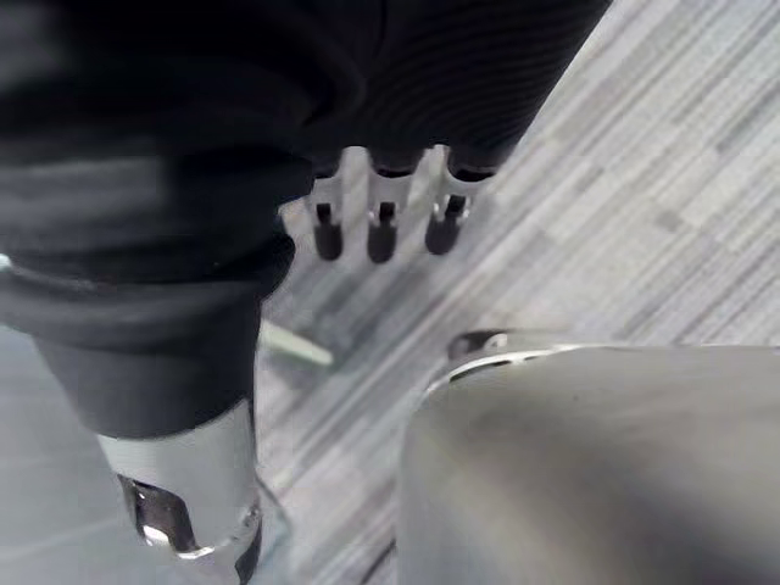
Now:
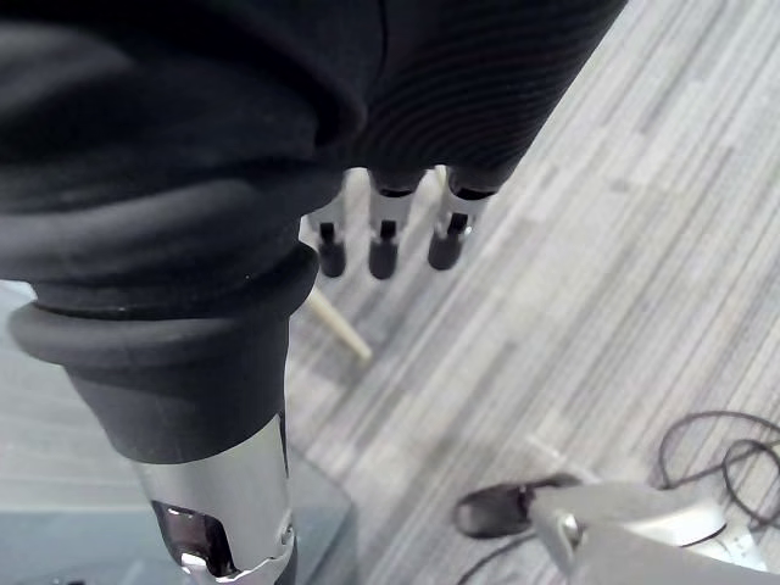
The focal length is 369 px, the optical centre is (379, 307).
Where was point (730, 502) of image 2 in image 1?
out of view
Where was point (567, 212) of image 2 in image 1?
[594, 239]
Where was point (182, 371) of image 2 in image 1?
on the gripper
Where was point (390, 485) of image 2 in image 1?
[332, 510]
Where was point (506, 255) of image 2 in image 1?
[508, 277]
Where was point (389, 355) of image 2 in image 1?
[351, 366]
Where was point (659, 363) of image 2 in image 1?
hidden
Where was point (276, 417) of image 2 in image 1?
on the gripper
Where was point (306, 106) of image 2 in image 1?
on the gripper
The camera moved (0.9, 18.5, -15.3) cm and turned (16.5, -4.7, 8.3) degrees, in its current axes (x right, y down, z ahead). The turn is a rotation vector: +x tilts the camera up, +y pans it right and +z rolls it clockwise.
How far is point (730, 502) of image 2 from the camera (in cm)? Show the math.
Match in image 1: out of view, so can't triangulate
Estimated depth ≈ 46.6 cm
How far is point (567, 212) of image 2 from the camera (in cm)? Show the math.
Match in image 1: (594, 239)
Lens distortion: small
Corrected for the turn = (594, 239) rotated by (-16.5, 4.7, -8.3) degrees = (626, 312)
Disparity in y = 312 - 212 = 100 px
Pixels from centre = 312 - 307 = 5 px
Depth = (focal length · move down - pixels from centre · move ahead) / disparity = (369 · 18.5 - 5 · (-15.3)) / 100 = (6826.5 - (-76.5)) / 100 = 6903 / 100 = 69.0 cm
